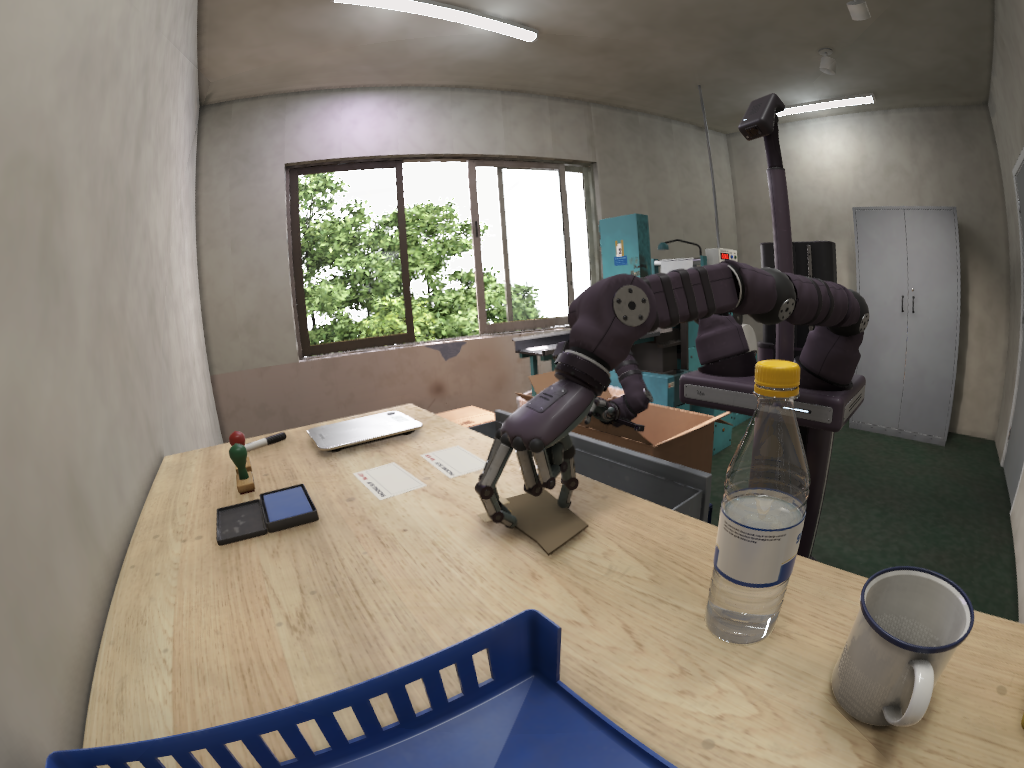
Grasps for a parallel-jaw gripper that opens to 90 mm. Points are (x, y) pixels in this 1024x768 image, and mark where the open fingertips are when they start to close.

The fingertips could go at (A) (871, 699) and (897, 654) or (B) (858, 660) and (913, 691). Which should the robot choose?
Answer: A

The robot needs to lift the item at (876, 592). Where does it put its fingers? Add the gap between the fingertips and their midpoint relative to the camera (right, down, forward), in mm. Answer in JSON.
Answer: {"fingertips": [[835, 632], [939, 690]], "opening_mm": 90, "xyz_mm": [232, 171, 167]}

